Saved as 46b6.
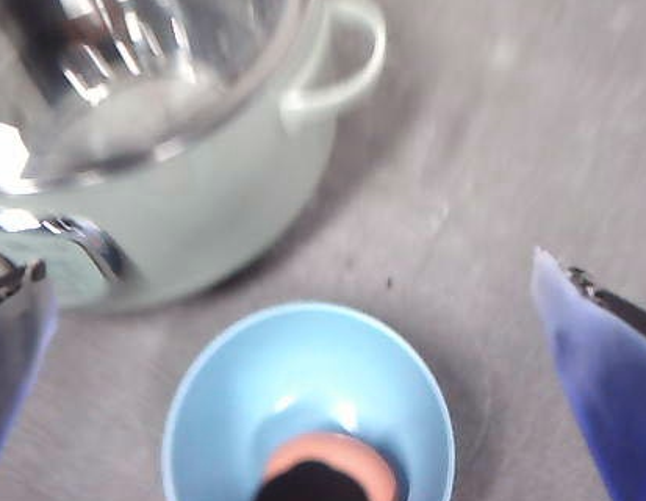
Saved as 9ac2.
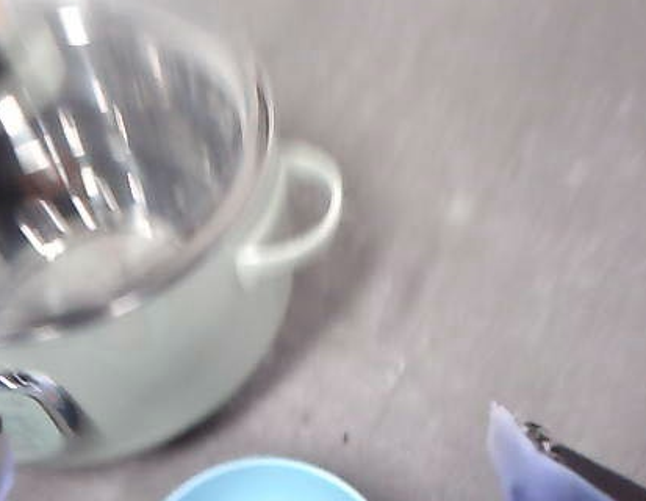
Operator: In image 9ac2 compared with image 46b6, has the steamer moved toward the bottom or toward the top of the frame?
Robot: toward the bottom
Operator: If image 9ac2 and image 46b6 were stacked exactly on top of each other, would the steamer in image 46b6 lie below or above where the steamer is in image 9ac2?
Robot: above
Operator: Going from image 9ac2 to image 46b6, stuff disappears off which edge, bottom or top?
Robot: top
